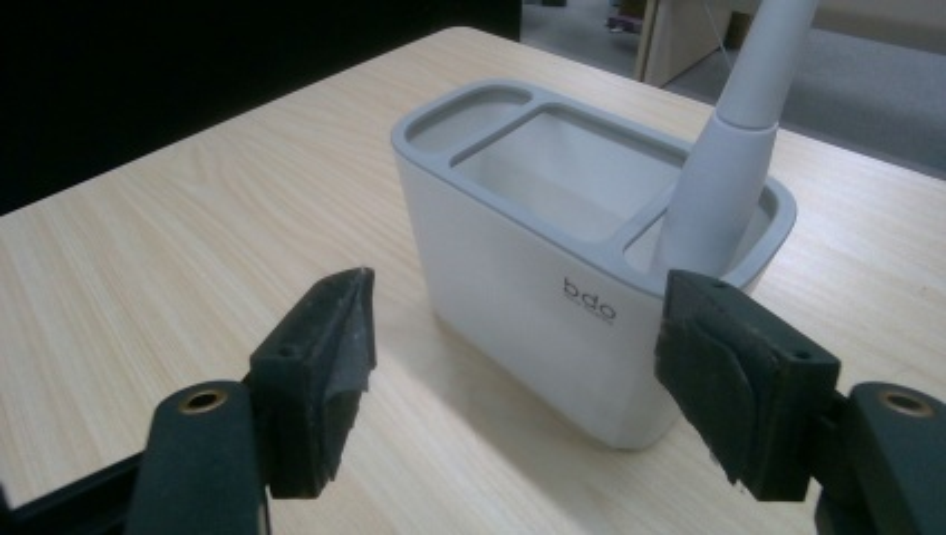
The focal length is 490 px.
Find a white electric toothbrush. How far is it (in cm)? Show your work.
Pixel: (715, 199)
Edge pixels: (706, 127), (770, 152)
Size in the image = sqrt((770 - 706)^2 + (152 - 127)^2) = 69 px
Real size: about 1.8 cm
Depth = focal length * real size / size in the image = 490 * 1.8 / 69 = 12.8 cm
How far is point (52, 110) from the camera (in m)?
0.641
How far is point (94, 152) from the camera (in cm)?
70.1
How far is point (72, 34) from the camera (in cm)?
63.1
